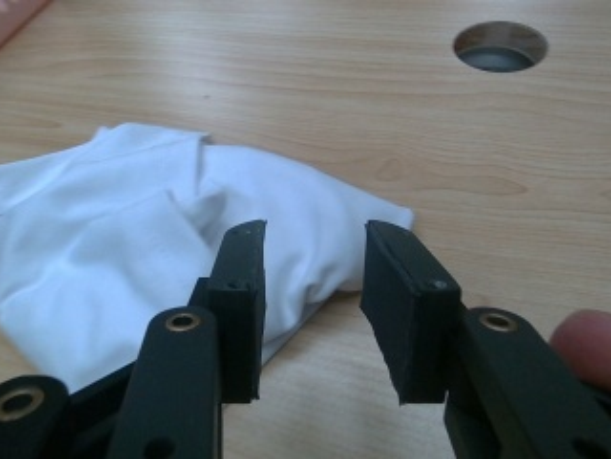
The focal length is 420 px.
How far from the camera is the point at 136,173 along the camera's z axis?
180 millimetres

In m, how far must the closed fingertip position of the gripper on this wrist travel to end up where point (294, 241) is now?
0.049

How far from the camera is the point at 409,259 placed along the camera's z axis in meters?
0.085

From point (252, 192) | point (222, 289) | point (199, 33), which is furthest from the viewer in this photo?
point (199, 33)

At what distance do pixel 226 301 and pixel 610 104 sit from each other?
0.729ft

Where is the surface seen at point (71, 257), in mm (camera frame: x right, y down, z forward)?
(-90, 11, 155)

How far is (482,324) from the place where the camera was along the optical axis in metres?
0.071

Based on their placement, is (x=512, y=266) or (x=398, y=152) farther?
(x=398, y=152)

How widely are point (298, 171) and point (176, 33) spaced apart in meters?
0.188

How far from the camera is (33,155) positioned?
0.239 m

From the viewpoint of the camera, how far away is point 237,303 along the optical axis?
7.4cm

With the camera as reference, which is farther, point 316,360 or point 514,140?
point 514,140

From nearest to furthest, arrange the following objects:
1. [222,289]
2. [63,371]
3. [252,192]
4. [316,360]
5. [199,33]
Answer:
[222,289] → [63,371] → [316,360] → [252,192] → [199,33]

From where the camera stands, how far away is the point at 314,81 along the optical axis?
0.803ft

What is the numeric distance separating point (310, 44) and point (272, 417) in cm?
22.1

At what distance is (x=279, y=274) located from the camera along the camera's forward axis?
0.489ft

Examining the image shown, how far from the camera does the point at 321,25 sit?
277mm

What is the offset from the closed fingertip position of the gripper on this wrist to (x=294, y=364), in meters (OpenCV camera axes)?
(-0.006, 0.044, 0.041)

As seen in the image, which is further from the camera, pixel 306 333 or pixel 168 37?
pixel 168 37

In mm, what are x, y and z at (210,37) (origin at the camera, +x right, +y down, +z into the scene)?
(-67, -135, 287)

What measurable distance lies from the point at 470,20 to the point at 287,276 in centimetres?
21.2

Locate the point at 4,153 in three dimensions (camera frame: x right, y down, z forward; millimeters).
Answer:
(-185, -46, 243)

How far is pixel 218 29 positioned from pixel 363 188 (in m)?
0.178

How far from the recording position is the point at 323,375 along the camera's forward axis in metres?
0.151

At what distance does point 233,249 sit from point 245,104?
17.2 cm

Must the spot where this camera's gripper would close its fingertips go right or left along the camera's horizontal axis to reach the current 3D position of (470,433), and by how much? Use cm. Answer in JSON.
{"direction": "right", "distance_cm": 2.5}

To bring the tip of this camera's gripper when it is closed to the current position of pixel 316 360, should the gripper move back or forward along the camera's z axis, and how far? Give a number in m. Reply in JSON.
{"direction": "forward", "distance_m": 0.042}
